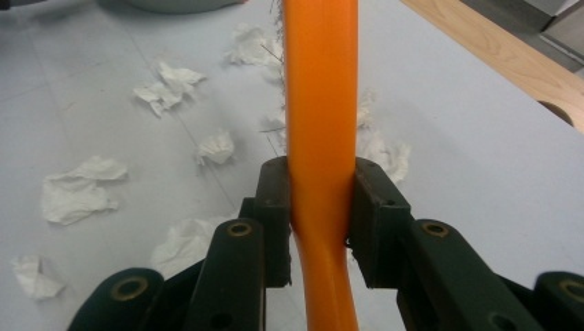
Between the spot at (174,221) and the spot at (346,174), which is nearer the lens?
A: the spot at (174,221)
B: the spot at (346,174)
B
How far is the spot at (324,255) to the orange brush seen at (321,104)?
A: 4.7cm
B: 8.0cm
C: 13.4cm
A
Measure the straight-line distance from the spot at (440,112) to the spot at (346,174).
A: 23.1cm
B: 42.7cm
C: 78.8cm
A
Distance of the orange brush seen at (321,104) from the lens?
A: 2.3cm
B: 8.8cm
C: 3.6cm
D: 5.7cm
B
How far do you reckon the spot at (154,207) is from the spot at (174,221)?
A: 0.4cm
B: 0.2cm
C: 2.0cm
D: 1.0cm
C
